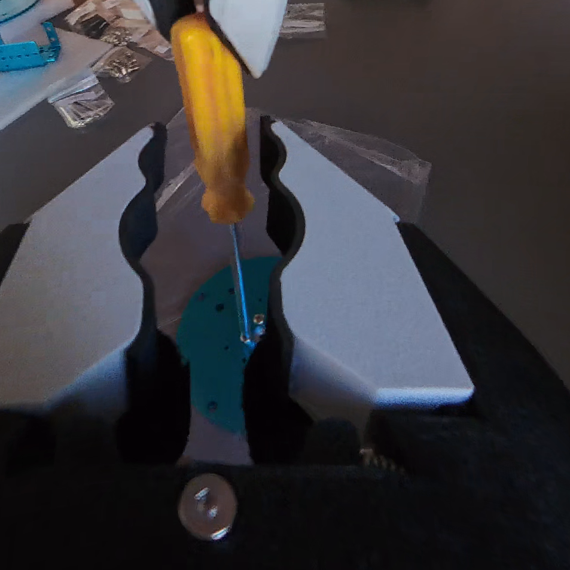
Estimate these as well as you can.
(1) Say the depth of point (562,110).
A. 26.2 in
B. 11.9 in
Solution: B
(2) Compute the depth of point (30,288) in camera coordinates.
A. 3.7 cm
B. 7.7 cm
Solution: B
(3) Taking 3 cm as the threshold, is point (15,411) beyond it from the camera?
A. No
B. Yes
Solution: B
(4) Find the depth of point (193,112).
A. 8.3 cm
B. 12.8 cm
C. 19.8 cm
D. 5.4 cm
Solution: B
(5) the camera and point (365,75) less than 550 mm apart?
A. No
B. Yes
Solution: B
